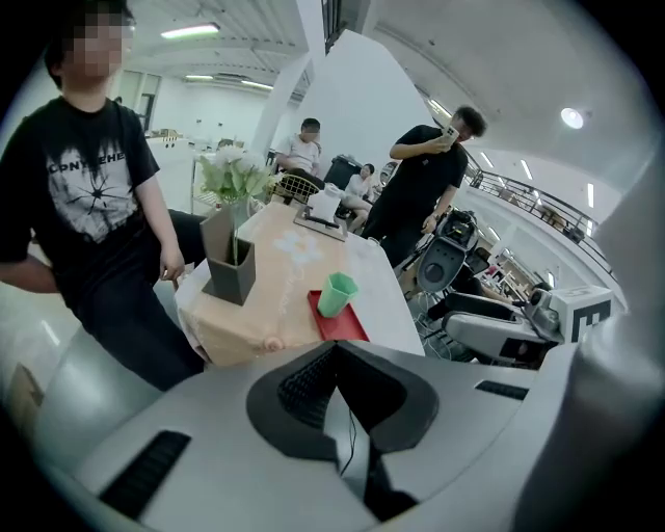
straight-line distance the surface at <321, 193> to the surface at <233, 223>: 425 millimetres
range to the surface at <233, 223>: 257 millimetres
the surface at <441, 234> depth: 1155 millimetres
the surface at <321, 193> depth (from camera): 599 millimetres
the surface at <337, 245> to the surface at <292, 333> depth separation: 342 millimetres
camera range to the surface at <235, 384>: 52 millimetres
the surface at <354, 285> range from camera: 327 millimetres
